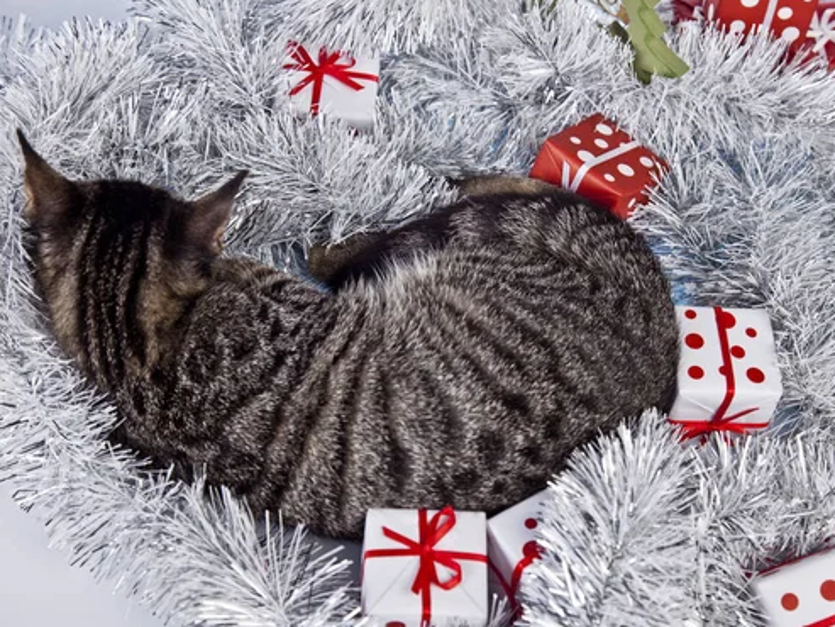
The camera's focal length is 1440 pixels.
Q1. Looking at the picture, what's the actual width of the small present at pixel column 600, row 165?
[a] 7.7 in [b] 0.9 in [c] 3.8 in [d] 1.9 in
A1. [d]

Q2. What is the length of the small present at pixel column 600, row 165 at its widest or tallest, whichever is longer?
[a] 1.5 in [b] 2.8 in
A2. [b]

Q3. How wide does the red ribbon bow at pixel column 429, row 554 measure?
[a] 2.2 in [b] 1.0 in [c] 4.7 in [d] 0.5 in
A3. [a]

